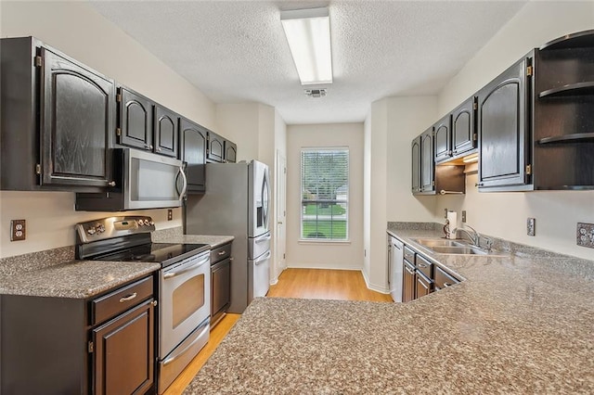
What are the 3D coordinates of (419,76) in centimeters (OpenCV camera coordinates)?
(141, -139, 324)

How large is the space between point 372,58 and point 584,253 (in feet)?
7.45

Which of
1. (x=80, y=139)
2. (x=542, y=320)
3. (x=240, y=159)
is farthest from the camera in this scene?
(x=240, y=159)

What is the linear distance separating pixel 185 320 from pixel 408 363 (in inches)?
76.2

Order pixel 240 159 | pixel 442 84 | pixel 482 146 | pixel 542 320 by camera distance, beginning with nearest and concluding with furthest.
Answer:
1. pixel 542 320
2. pixel 482 146
3. pixel 442 84
4. pixel 240 159

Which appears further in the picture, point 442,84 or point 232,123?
point 232,123

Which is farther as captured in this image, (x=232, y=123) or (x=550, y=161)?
(x=232, y=123)

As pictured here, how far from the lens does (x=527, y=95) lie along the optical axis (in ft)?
4.93

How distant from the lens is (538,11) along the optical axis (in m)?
1.90

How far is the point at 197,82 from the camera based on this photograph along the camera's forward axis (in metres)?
3.47

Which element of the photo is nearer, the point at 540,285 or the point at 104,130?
the point at 540,285

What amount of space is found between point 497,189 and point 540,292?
2.42ft

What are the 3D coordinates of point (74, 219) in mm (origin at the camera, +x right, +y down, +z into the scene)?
(-1522, 149, 1930)

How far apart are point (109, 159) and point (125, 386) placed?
1.37m

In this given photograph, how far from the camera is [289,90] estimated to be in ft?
12.0

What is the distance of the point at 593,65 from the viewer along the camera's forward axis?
55.6 inches

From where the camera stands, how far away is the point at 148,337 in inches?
70.2

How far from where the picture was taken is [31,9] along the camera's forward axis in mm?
1655

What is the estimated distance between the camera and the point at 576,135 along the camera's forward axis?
1.33 metres

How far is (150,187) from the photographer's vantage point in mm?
2154

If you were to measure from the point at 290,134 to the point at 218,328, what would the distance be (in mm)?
3580

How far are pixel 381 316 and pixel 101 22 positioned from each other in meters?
2.78

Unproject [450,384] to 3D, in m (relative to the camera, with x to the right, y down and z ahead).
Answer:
(0.34, 0.42, 0.63)
